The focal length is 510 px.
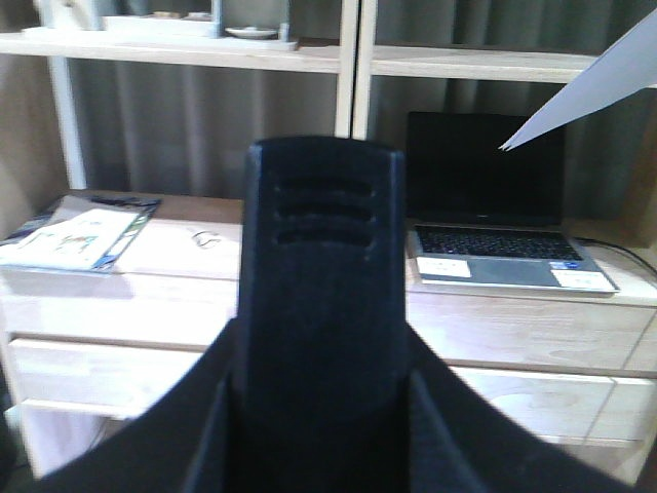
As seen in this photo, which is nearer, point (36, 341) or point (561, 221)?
point (36, 341)

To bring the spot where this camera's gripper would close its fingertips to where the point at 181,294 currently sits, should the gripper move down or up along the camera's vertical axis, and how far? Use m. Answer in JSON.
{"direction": "down", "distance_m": 0.082}

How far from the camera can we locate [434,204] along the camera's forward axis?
929 mm

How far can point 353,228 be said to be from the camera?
0.083 meters

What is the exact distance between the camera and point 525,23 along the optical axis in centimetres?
100.8

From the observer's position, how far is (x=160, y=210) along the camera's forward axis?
3.211 feet

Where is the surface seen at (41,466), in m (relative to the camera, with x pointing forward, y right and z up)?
(1.005, -0.546, -0.483)

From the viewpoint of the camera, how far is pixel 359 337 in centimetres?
7.3

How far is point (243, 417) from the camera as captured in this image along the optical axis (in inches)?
2.87

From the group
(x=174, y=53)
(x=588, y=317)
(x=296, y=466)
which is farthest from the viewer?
(x=588, y=317)

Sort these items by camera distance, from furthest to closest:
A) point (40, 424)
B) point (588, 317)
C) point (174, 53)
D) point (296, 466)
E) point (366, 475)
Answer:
point (40, 424) → point (588, 317) → point (174, 53) → point (366, 475) → point (296, 466)

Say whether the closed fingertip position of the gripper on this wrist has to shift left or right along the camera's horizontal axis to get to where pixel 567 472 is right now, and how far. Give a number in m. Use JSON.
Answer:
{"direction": "right", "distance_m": 0.029}

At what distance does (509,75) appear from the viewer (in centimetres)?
68.1

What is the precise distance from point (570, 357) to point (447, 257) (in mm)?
280

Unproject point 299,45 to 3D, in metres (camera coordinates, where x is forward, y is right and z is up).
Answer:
(0.800, -0.028, 0.281)

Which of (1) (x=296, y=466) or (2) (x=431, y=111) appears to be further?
(2) (x=431, y=111)

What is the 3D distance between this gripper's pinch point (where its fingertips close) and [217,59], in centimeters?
67.3

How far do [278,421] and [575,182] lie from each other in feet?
3.886

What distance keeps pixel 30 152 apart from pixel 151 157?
0.226 metres

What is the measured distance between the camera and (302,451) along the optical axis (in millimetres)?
63

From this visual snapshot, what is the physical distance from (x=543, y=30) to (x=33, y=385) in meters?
1.181

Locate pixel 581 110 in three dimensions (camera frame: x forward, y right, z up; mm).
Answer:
(289, 150, 64)

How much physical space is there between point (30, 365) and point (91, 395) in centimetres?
12.3

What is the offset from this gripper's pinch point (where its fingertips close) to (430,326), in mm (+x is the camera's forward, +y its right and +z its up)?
(666, 176, -129)

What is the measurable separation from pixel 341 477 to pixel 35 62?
100.1cm

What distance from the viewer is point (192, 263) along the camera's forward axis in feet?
2.661

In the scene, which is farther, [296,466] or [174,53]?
[174,53]
